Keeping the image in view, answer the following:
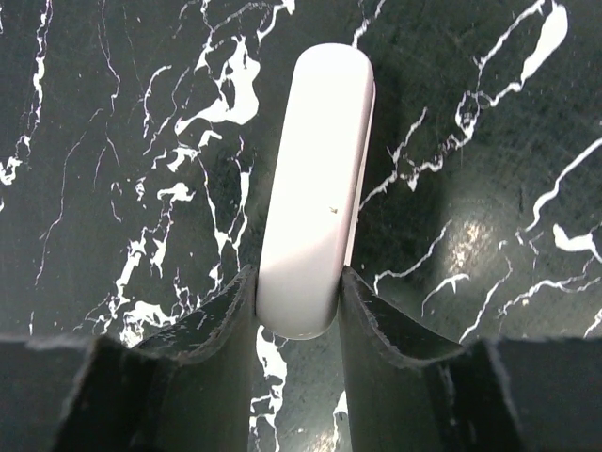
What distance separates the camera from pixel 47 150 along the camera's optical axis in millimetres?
223

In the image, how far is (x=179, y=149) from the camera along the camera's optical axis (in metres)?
0.195

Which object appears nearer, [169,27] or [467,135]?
[467,135]

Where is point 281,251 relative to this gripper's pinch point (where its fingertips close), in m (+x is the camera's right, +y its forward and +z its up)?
(-0.006, -0.024, 0.012)

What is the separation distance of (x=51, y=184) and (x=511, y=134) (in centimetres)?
25.4

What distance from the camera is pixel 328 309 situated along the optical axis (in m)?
0.126

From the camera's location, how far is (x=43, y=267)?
0.243 metres

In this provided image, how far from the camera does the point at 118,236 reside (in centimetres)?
21.8

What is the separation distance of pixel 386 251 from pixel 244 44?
0.388 feet

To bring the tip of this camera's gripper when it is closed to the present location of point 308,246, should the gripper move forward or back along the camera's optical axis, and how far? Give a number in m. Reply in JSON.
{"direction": "back", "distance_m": 0.025}

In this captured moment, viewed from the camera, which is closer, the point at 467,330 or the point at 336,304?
the point at 336,304

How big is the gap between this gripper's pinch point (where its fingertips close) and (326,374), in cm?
7.2

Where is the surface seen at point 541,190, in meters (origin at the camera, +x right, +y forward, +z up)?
(0.095, 0.147, 0.016)

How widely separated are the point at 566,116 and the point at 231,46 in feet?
0.483

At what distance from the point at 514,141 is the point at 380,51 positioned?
0.218 ft

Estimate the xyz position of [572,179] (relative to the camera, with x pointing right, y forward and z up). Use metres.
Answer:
(0.105, 0.143, 0.020)

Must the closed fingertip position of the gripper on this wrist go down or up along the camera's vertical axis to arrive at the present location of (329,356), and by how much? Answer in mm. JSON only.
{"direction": "down", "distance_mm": 46}

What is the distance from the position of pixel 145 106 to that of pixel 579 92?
199 millimetres

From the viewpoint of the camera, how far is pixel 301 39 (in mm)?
165

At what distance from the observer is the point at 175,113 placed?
0.192 metres

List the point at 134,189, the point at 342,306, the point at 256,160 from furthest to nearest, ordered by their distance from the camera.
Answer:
1. the point at 134,189
2. the point at 256,160
3. the point at 342,306

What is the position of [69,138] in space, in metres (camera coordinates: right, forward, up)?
(-0.140, 0.217, 0.054)

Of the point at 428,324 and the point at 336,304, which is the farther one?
the point at 428,324

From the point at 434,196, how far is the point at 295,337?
85mm

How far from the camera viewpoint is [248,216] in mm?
189

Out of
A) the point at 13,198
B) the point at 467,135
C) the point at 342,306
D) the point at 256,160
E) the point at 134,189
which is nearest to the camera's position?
the point at 342,306

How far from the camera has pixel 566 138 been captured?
14.1 cm
